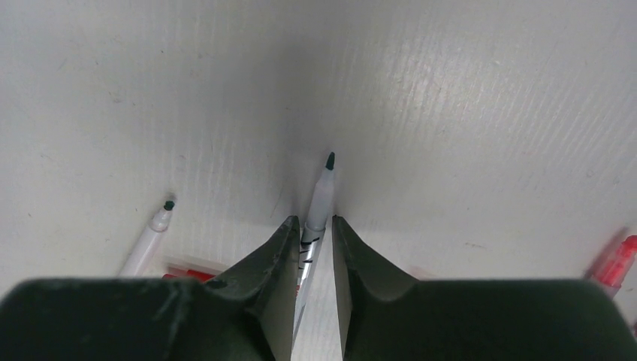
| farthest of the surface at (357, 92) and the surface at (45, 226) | the surface at (45, 226) |
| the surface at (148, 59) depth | 122 millimeters |
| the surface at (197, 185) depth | 145 millimeters |
